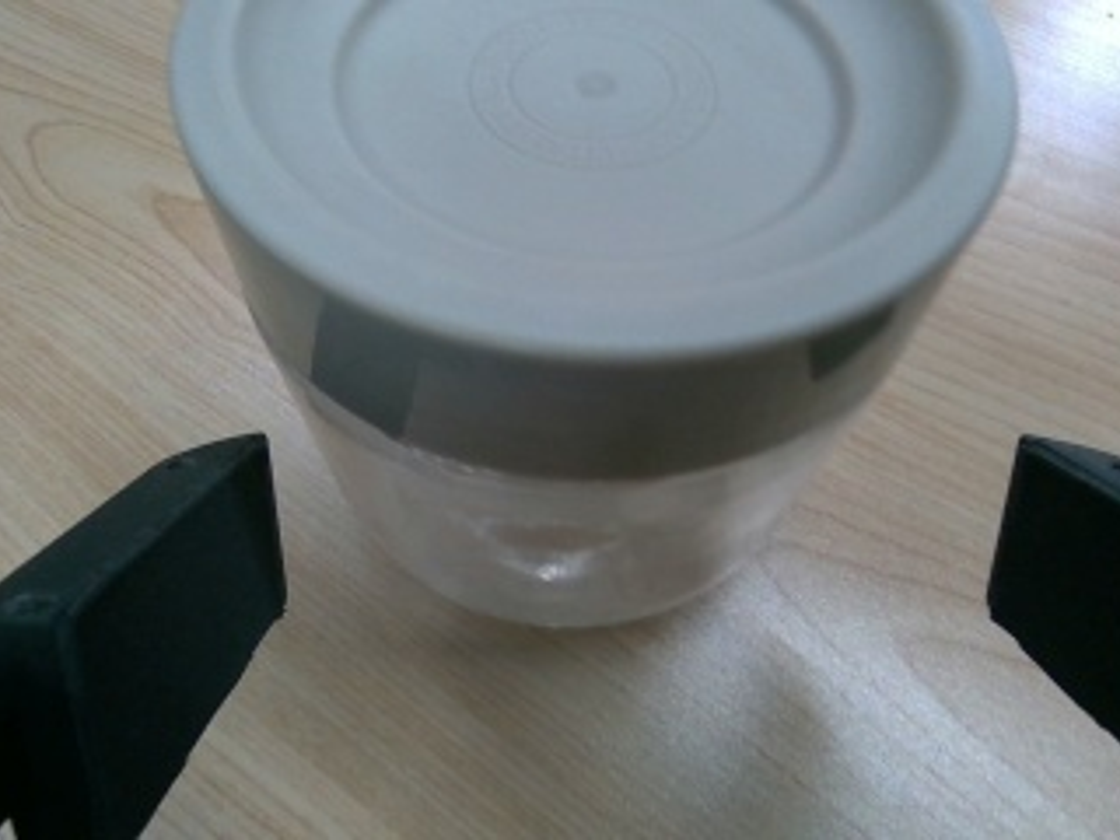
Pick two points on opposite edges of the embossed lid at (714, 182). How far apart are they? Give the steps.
Actual span ≈ 6.7 cm
Opposite edges: (204, 182), (999, 182)
Span in the image = 999 − 204 = 795 px
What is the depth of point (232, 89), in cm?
6.6
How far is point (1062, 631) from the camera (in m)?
0.082
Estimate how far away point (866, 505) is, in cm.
14.7
